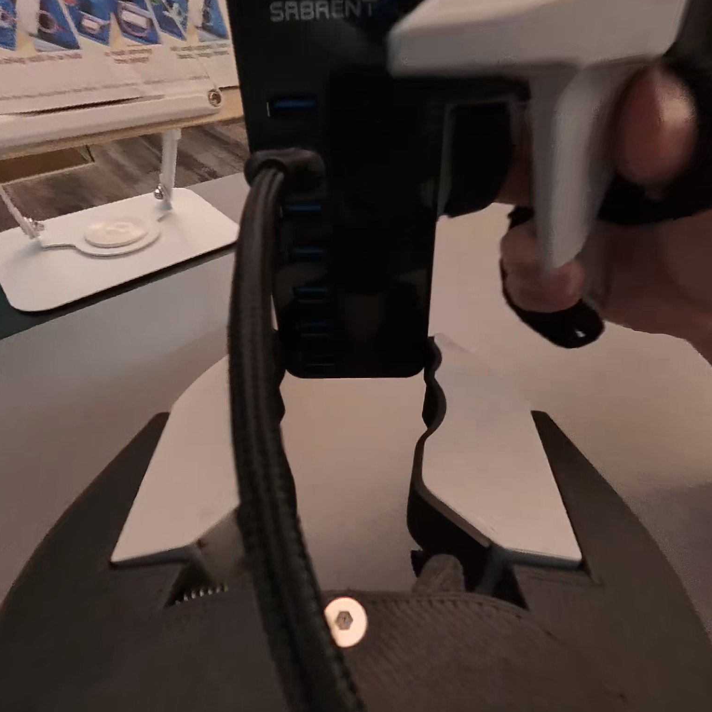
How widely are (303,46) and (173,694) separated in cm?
11.5

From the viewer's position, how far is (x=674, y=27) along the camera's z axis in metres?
0.071

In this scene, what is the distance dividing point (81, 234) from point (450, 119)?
0.439 m

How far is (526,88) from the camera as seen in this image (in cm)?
9.0

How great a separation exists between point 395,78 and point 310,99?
2.0 centimetres

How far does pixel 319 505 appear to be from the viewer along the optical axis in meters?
0.227

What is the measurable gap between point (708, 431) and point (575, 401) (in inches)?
3.68

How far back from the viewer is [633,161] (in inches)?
3.60

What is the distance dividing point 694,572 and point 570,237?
0.775ft

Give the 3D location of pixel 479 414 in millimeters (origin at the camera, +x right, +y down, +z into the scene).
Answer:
(30, 14, 89)

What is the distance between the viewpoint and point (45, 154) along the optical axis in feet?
6.834

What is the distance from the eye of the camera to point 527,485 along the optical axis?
2.85 inches

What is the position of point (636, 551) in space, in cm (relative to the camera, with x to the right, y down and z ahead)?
(4.6, 3.2, 6.1)

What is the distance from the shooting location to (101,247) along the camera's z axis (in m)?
0.389

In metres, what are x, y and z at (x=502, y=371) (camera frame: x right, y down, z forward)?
(0.121, 0.013, 0.310)

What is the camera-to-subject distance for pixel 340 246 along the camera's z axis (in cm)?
10.5

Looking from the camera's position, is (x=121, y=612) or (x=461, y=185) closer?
(x=121, y=612)

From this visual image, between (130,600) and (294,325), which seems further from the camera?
(294,325)

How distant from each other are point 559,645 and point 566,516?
24mm

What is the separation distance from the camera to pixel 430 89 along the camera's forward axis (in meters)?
0.087
